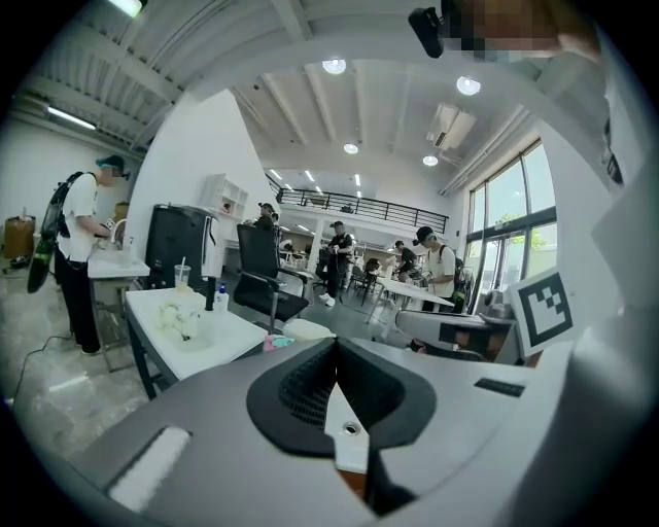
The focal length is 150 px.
Q: How distant is the spot at (221, 300) from point (333, 126)? Give it in centimetres.
A: 701cm.
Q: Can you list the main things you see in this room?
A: People, tables, an office chair, a drink cup, crumpled white material, ceiling lights, windows and a black-and-white marker.
Q: Looking at this photo, what's the depth of point (216, 210)? Give it in centimetres.
A: 231cm.
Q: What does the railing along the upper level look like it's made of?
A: The railing looks like it is made of dark metal.
Q: Find the depth of the spot at (221, 300). Give it in centimetres.
A: 64cm.
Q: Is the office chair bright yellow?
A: No, it's black.
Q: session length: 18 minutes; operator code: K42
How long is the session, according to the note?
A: 18 minutes
